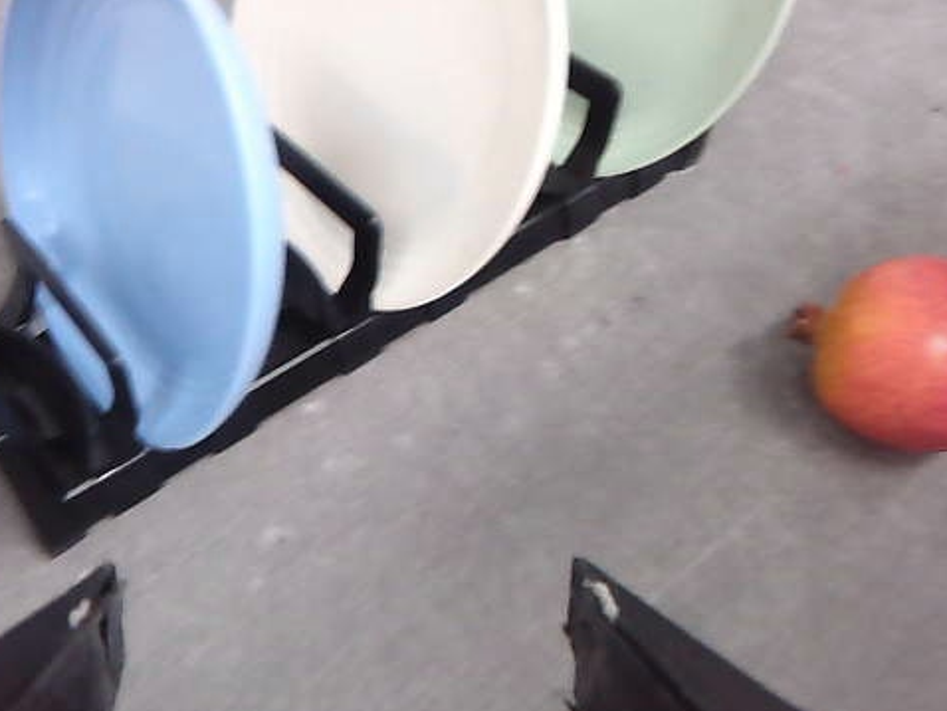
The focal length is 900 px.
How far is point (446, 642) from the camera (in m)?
0.347
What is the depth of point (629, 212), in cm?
49.6
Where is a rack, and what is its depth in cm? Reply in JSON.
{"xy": [76, 464], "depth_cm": 37.9}
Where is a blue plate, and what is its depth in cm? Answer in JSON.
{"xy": [133, 137], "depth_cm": 37.9}
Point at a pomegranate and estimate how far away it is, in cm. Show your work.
Position in the image: (882, 341)
Opposite edges: (871, 268), (871, 438)
Size in pixels = 438 − 268 = 170 px
Actual size ≈ 7.0 cm
Depth = focal length × actual size ÷ size in pixels = 900 × 7.0 ÷ 170 = 37.1 cm
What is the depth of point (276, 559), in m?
0.373
